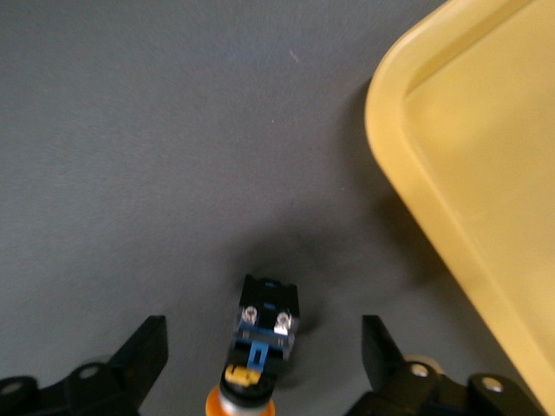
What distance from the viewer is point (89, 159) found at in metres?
0.168

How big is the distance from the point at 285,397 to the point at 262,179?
5.34 inches

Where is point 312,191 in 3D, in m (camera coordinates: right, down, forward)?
(0.017, -0.009, 0.174)

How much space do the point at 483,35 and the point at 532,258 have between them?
0.121 metres

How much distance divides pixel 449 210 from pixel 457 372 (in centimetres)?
11.7

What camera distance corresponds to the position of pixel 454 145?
0.168 meters

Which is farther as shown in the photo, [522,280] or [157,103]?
[522,280]

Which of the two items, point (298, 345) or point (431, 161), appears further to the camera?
point (298, 345)

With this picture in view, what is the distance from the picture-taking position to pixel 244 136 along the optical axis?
16.7 cm

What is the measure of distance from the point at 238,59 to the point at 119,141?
0.071 meters

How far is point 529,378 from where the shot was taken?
0.174m

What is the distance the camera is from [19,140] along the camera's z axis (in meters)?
0.165

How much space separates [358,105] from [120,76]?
116 mm

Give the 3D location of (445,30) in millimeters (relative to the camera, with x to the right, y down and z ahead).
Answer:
(65, -70, 130)

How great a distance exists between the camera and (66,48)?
6.12 inches

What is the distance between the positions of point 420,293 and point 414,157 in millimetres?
87

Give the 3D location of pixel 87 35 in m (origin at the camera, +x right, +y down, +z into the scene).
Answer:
(-0.090, -0.081, 0.154)

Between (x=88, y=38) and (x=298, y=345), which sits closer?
(x=88, y=38)

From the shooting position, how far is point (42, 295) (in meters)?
0.185

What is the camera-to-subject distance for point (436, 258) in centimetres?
18.5

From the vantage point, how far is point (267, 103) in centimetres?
16.4
